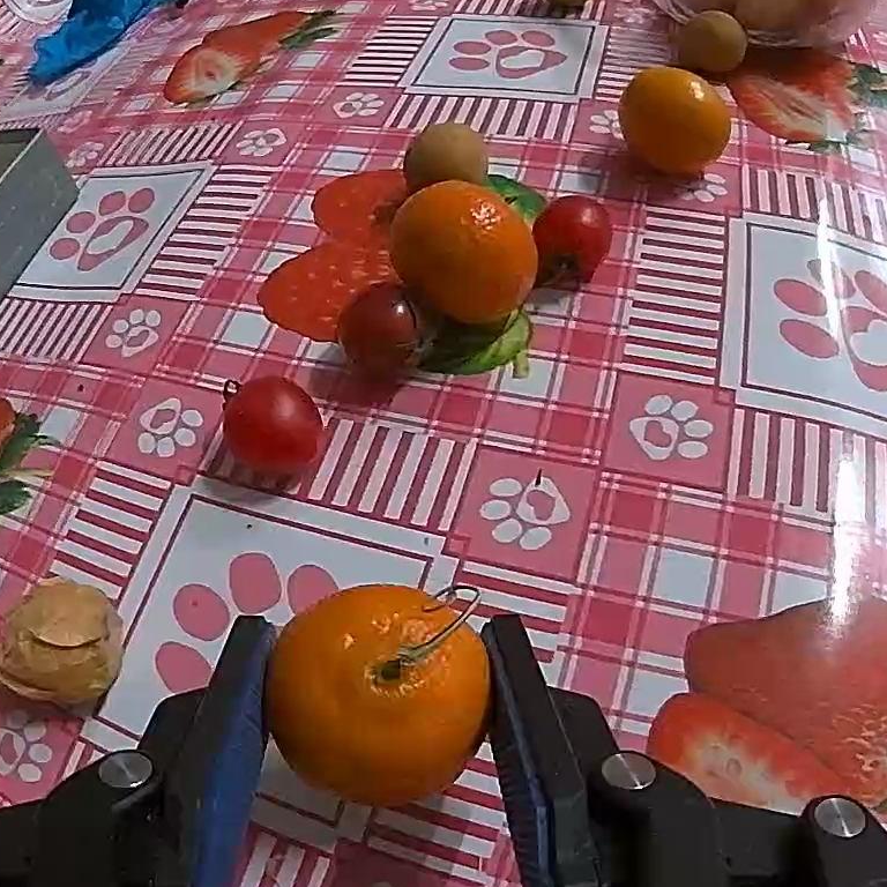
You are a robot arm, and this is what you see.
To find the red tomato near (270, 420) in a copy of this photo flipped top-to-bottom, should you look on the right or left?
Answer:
Left.
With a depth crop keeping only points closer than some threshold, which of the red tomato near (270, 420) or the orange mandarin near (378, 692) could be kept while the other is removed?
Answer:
The orange mandarin.
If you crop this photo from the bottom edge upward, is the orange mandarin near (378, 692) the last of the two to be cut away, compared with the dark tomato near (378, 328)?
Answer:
No.
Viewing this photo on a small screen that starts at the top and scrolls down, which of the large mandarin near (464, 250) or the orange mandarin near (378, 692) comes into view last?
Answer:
The orange mandarin.
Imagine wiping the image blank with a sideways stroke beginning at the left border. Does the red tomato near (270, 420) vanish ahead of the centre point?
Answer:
Yes.
